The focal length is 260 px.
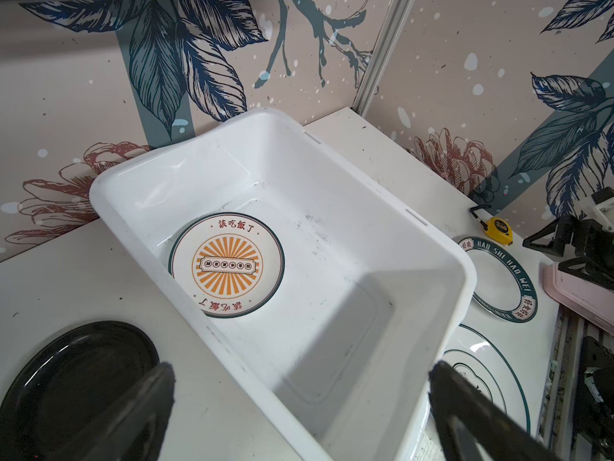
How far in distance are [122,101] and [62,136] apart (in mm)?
86

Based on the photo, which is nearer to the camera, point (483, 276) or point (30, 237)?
point (30, 237)

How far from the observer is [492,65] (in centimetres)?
59.0

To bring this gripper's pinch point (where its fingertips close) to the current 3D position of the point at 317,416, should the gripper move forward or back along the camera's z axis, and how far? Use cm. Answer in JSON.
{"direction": "forward", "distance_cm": 25.4}

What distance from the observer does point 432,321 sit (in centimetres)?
34.7

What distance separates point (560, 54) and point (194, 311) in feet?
2.524

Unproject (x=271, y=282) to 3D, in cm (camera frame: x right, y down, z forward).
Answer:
(-5.7, 7.7, 41.6)

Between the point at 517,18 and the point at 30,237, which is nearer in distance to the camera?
the point at 30,237

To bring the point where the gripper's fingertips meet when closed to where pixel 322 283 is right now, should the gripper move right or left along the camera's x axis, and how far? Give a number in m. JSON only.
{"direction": "right", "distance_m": 0.030}

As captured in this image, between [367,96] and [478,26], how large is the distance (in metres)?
0.316

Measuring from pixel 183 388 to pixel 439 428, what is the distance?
1.107ft

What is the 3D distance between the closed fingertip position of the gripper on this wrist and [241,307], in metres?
0.308

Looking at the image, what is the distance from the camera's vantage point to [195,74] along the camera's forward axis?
41.4cm

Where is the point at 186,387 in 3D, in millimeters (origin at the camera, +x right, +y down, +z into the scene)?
(-155, 188, 331)

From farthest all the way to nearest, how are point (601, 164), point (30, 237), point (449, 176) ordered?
point (449, 176)
point (601, 164)
point (30, 237)

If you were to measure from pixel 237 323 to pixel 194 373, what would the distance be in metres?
0.079

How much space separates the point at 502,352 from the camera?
473 millimetres

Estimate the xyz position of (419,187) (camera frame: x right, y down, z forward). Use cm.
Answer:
(29.3, -10.5, 68.1)

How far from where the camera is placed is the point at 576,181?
0.592 metres

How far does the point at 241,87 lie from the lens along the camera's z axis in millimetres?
499

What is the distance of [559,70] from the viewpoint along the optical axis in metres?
0.524

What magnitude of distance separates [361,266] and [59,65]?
49.8 cm

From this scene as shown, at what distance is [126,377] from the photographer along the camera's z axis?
31.7 cm

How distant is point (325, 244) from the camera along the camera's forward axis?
1.649 feet

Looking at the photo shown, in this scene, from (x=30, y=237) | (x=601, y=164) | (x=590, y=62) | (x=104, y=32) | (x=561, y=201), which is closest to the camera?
(x=104, y=32)

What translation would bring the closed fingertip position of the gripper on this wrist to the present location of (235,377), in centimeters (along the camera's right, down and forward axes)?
(-5.9, 7.0, 13.0)

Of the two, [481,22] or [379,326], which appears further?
[481,22]
